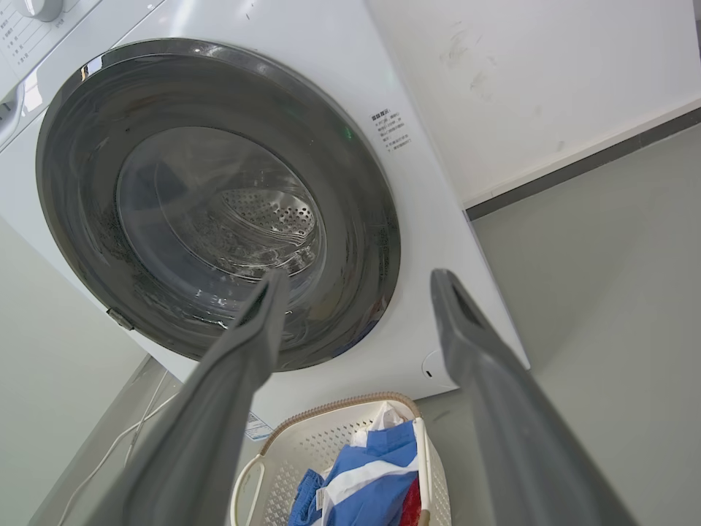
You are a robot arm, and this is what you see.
Operator: depth of pixel (25, 398)
Robot: 1040 millimeters.
Operator: Of the door located at (79, 175) and pixel (614, 206), which lies nearer to the camera?
Robot: The door located at (79, 175).
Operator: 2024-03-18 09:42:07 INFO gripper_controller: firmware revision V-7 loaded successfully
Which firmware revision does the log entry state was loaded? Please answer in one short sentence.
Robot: The firmware revision loaded was V-7.
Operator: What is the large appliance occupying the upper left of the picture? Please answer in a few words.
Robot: A front-loading washing machine
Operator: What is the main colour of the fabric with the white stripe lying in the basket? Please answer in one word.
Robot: Blue
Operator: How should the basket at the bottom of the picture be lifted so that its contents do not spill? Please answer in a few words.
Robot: Grip it securely and keep it upright
